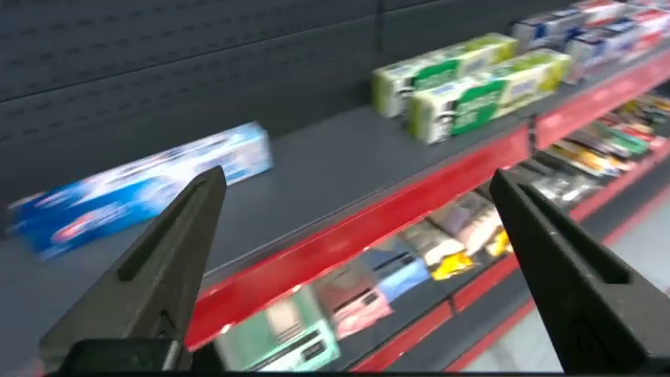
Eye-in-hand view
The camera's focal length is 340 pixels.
> Next: the surface at (535, 69) or the matching blue toothpaste box located at (142, 189), which is closer to the camera?
the matching blue toothpaste box located at (142, 189)
> does the surface at (26, 351) sit closer to the lens than the surface at (71, 187) does
Write 1 for yes and 0 for no.
1
> Camera distance of the grey shelf board located at (325, 178)? Round it. Spell it out.
thirty-five centimetres
> Given 20 centimetres, is the surface at (159, 98) nearer the camera than that? Write 1 for yes and 0 for no.
0
